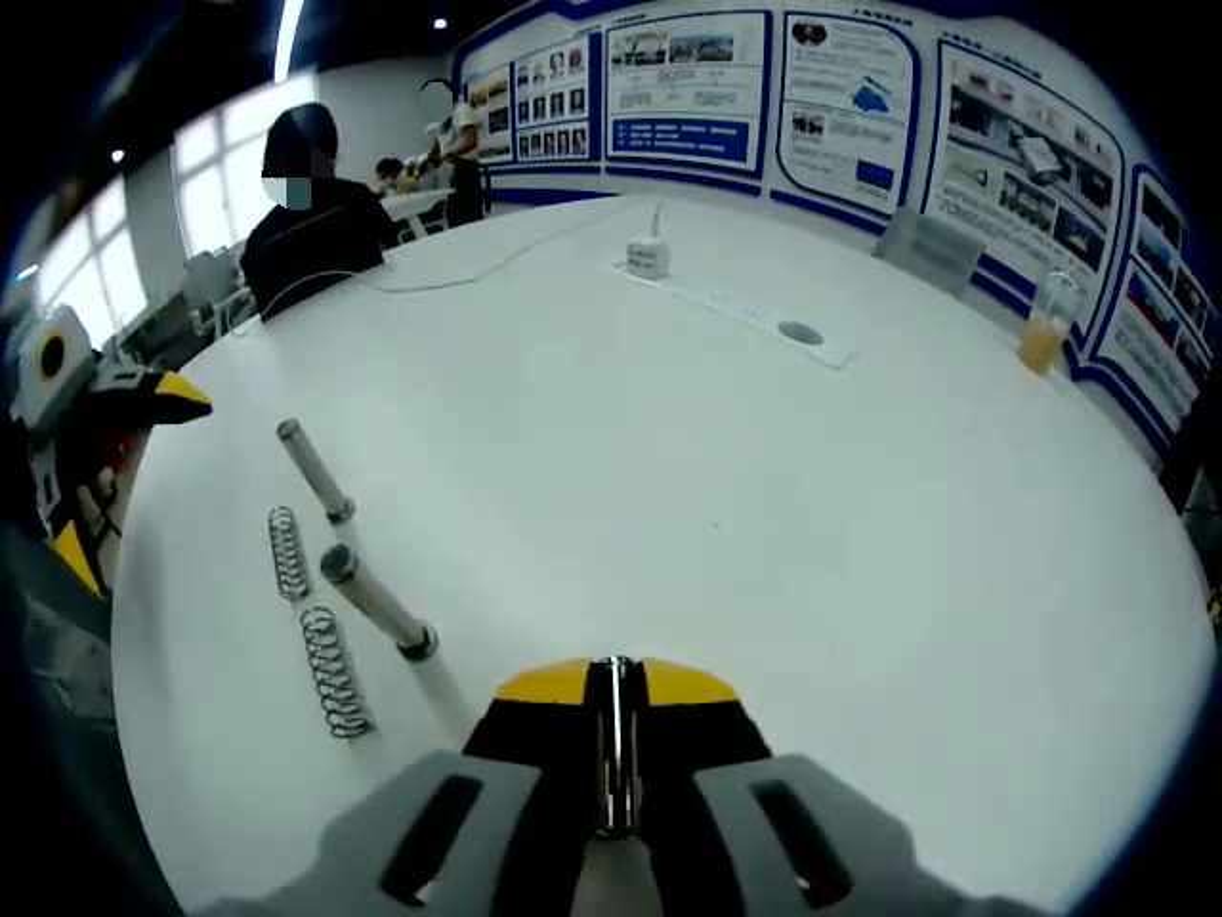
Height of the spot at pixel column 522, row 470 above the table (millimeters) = 0
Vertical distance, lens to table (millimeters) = 135
